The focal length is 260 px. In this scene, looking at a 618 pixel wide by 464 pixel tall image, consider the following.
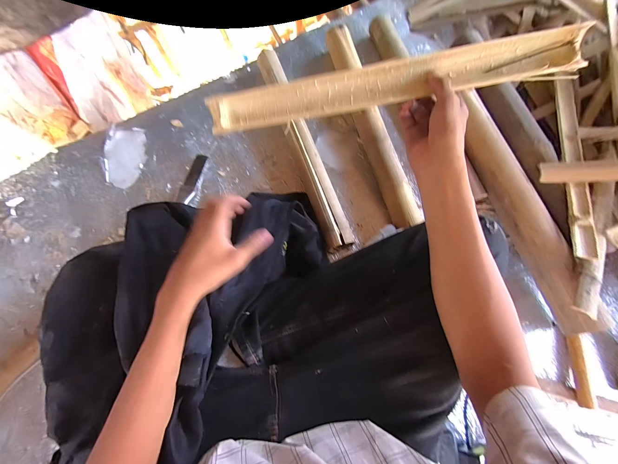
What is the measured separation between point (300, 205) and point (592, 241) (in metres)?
0.492

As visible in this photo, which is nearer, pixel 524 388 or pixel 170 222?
pixel 524 388

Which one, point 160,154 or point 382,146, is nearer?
point 382,146

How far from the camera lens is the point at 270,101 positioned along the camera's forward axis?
39.2 centimetres

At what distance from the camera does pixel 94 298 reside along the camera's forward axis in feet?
1.396

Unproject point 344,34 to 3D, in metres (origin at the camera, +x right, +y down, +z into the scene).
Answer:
(0.086, -0.478, 0.638)

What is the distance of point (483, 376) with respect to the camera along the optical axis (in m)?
0.315

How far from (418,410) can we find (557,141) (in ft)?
1.797

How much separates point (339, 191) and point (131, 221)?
410mm

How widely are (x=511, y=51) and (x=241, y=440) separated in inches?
24.99

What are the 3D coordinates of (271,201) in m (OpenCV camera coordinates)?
(-0.074, -0.060, 0.514)

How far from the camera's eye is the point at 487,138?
516 millimetres

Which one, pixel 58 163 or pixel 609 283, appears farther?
pixel 58 163

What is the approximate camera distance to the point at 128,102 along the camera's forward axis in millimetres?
1152

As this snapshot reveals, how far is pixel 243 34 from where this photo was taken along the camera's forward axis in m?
1.297

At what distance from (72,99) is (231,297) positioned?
110.7 cm

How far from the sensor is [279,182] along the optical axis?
0.620m

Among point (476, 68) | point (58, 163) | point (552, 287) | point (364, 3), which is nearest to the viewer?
point (476, 68)

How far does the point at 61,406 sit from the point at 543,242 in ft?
2.612

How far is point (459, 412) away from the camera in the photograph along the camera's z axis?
0.469m

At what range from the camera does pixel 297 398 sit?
36.7 centimetres

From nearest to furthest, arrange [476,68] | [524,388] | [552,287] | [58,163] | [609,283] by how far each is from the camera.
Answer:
[524,388]
[476,68]
[552,287]
[609,283]
[58,163]

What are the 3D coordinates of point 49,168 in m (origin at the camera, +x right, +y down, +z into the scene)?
(-0.640, -0.158, 0.651)
